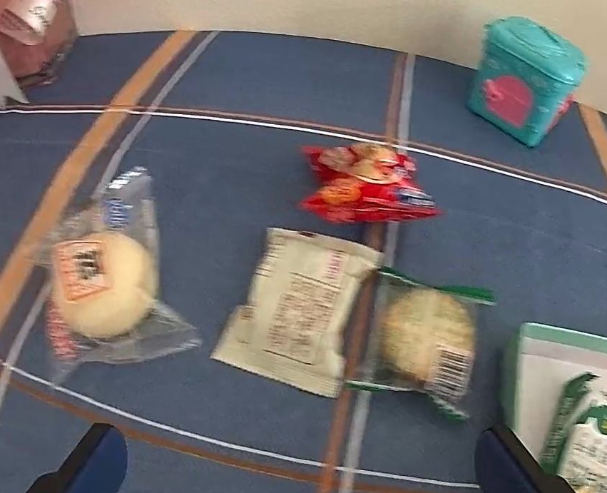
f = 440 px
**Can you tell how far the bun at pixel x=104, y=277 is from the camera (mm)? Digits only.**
192

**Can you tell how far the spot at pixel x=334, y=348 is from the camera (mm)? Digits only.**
213

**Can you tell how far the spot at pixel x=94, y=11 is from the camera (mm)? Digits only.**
413

